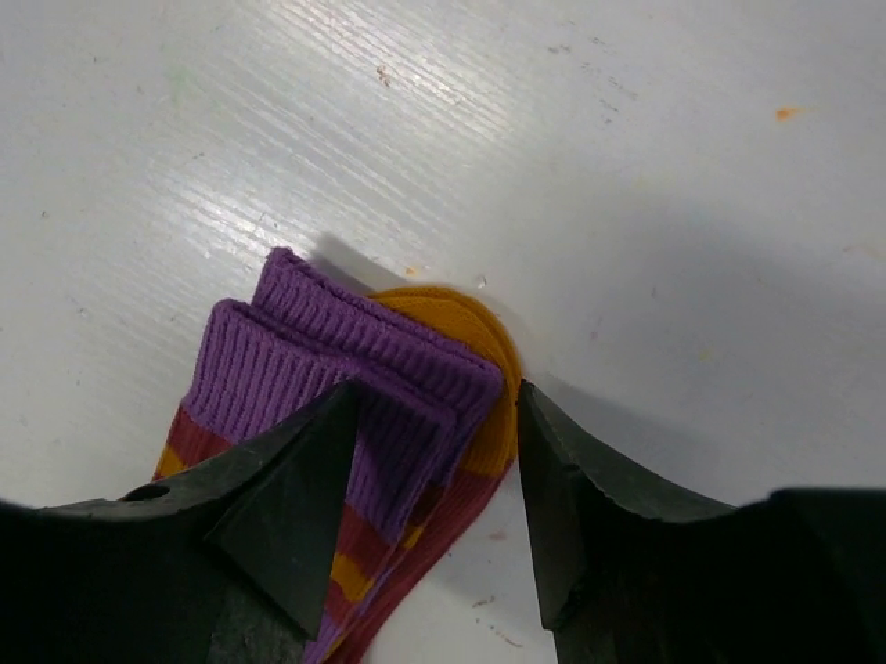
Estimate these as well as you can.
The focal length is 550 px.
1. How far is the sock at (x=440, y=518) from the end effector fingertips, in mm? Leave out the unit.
49
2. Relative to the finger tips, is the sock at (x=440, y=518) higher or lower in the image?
lower
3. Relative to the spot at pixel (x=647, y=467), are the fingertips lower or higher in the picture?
higher
